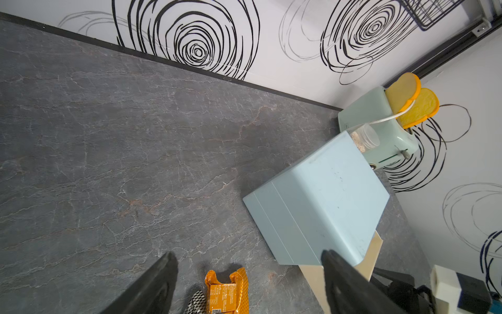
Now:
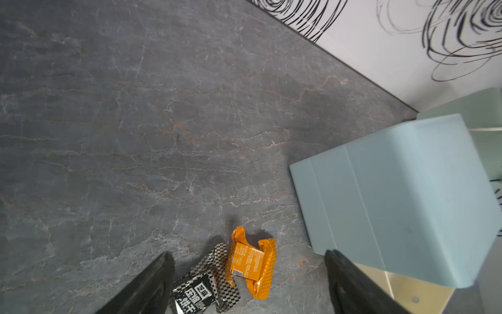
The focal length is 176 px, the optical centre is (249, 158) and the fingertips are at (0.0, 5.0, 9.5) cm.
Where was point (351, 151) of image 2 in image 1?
[277, 185]
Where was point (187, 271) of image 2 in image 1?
out of view
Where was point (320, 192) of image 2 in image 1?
[268, 217]
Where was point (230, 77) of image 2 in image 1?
[174, 140]
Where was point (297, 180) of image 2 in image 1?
[250, 210]
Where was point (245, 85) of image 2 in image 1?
[188, 142]
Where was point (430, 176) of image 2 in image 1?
[326, 195]
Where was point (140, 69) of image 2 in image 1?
[86, 165]
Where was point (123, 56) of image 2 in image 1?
[66, 158]
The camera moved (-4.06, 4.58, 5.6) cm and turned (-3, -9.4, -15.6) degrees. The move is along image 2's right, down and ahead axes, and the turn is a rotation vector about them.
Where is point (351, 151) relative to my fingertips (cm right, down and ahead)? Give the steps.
Same point in image 1: (277, 185)
Lens distortion: small
Without the rotation = (277, 185) rotated by (3, 9.4, 15.6) degrees = (300, 187)
Shift in x = 300 - 351 = -51 px
Pixels from centre = 300 - 249 = 51 px
Depth = (focal length * move right - pixels from centre * move ahead) / shift = (176 * (-4.06) - 51 * 5.6) / (-51) = (-714.56 - 285.6) / (-51) = -1000.16 / (-51) = 19.6 cm
Right of the camera = (x - centre x) * depth / focal length = (351 - 249) * 19.6 / 176 = 11.4 cm
Down from the camera = (y - centre y) * depth / focal length = (151 - 158) * 19.6 / 176 = -0.8 cm
From the fingertips = (right, down, depth) - fingertips = (11.4, -0.8, 19.6) - (0.0, 5.0, 9.5) = (11.4, -5.8, 10.1) cm
Between the fingers? no
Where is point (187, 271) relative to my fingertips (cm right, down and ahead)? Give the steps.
Same point in image 1: out of view, so can't triangulate
Depth ≈ 19.9 cm
Right of the camera ≈ -7.0 cm
Down from the camera ≈ 12.0 cm
From the fingertips = (right, down, depth) - fingertips = (-7.0, 12.0, 19.9) - (0.0, 5.0, 9.5) = (-7.0, 7.0, 10.4) cm
Between the fingers? no
